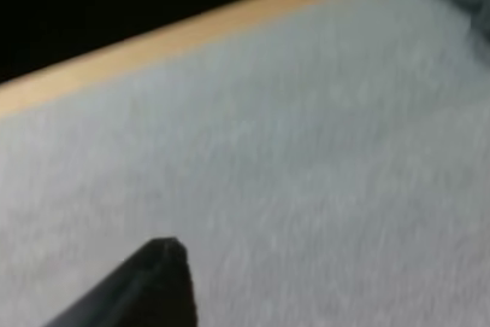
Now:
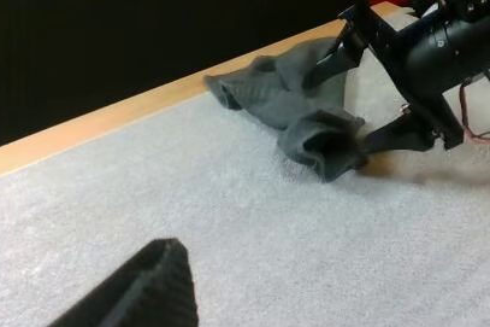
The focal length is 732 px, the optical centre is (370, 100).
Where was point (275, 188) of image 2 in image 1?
[466, 71]
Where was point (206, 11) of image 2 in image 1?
out of view
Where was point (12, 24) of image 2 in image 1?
out of view
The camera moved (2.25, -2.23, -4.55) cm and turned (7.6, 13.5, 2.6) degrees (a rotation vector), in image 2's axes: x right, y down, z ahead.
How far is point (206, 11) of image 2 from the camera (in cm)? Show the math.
Same point in image 1: out of view, so can't triangulate
Depth by eye ≈ 128.9 cm
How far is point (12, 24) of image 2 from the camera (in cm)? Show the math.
Same point in image 1: out of view, so can't triangulate
Depth by eye ≈ 107.5 cm
